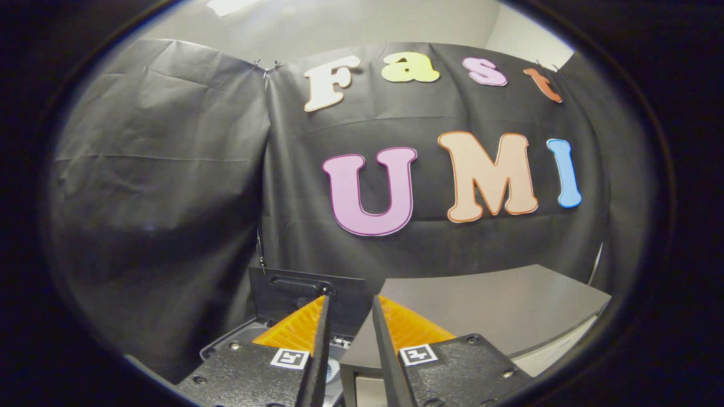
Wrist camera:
lens-to-dark upright washing machine lid seen at x=298, y=292 distance (mm) = 426
depth of the spot at pixel x=345, y=112 (mm) = 661
lens-to-spot at pixel x=346, y=188 distance (mm) = 647
further back: the spot at pixel x=228, y=112 or the spot at pixel x=205, y=326 = spot at pixel x=228, y=112
viewer distance to the spot at pixel x=209, y=227 (mm) = 500
